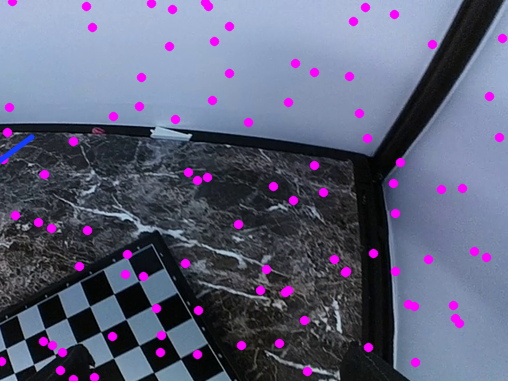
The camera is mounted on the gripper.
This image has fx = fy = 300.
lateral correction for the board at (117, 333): left
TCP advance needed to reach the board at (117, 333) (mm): 149
